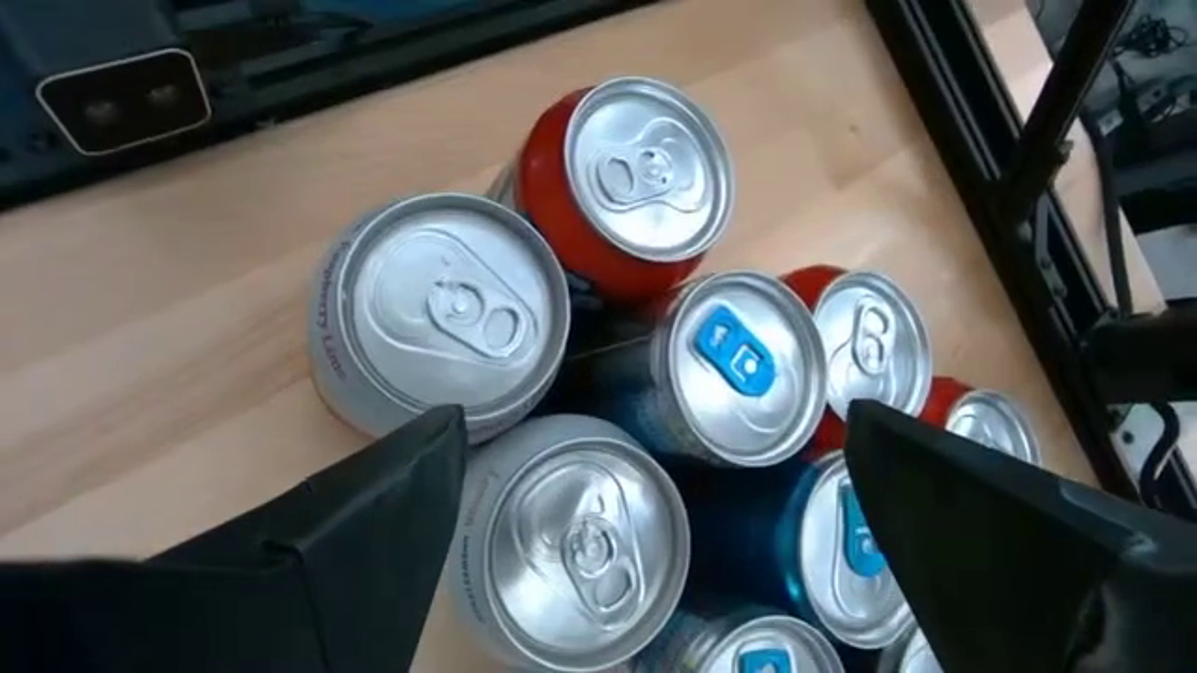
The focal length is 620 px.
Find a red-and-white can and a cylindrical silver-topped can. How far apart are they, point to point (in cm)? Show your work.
Red-and-white can: pixel (618, 180), depth ≈ 17.3 cm
Cylindrical silver-topped can: pixel (438, 318), depth ≈ 14.5 cm
Offset in the image plane ≈ 5.9 cm
Depth offset = 17.3 - 14.5 = 2.8 cm
Total distance = sqrt(offset in the image plane^2 + depth offset^2) = sqrt(5.9^2 + 2.8^2) = 6.5 cm
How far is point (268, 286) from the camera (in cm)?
22.1
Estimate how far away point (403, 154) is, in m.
0.262
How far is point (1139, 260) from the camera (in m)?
0.481
